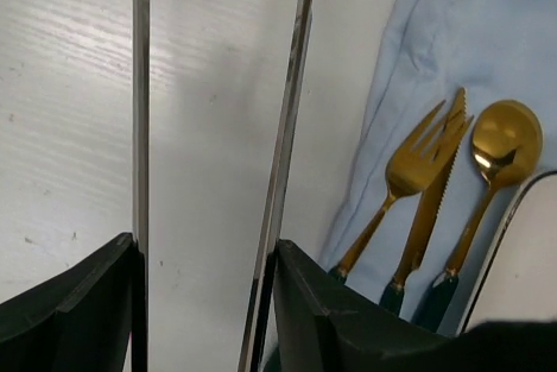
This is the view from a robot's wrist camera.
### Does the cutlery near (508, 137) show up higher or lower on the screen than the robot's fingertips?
higher

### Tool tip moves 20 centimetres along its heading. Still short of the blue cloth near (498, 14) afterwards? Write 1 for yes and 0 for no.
0

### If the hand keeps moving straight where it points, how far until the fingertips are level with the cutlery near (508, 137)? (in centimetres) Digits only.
10.3

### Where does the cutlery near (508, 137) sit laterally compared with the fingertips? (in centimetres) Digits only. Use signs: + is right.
16.1

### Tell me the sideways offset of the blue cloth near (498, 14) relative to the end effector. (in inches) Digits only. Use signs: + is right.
5.7

